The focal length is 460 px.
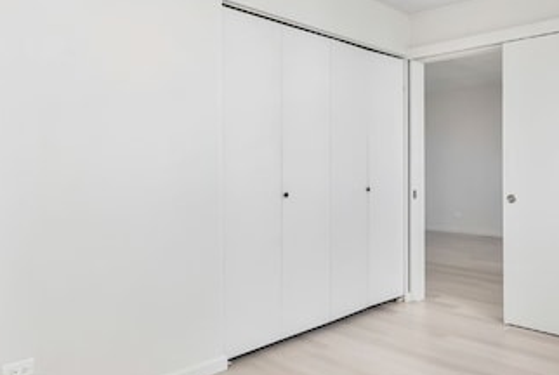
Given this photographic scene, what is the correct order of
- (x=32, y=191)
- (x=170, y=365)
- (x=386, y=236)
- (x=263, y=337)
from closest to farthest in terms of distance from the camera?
(x=32, y=191) < (x=170, y=365) < (x=263, y=337) < (x=386, y=236)

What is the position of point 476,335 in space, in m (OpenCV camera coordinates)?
(1.37, 1.02, 3.12)

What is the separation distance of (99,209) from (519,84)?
2.86 meters

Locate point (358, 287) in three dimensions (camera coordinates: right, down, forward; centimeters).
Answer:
(64, 78, 363)

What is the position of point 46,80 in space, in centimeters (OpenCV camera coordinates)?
(-100, -47, 211)

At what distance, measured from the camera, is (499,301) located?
386cm

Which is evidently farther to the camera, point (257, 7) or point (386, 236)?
point (386, 236)

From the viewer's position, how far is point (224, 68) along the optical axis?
9.07 ft

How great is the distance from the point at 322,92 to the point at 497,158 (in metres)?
5.12

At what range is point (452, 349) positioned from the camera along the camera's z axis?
290 centimetres

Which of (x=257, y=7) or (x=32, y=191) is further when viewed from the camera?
(x=257, y=7)

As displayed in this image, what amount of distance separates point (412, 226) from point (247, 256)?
1.77 metres

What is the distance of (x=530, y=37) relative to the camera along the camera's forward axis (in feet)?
10.2

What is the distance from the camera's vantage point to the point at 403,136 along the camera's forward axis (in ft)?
13.0

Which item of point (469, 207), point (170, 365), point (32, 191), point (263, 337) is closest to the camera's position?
point (32, 191)

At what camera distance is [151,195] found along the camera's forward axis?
245 centimetres

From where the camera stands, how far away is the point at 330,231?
3.42m

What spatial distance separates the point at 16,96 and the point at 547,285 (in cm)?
334

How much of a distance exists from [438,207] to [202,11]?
21.7 ft

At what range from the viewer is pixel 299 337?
324 centimetres

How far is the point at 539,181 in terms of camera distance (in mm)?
3140

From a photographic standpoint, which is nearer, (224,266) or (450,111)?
(224,266)

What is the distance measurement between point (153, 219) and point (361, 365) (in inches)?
57.7
